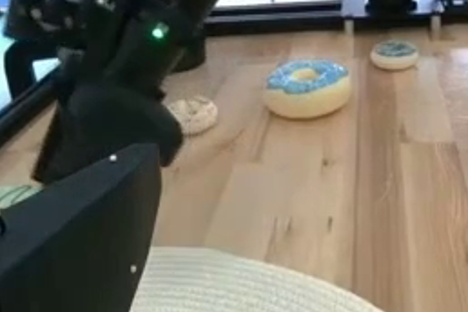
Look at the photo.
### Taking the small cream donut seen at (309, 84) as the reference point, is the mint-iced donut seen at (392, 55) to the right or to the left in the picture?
Right.

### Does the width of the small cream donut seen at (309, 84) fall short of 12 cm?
Yes.

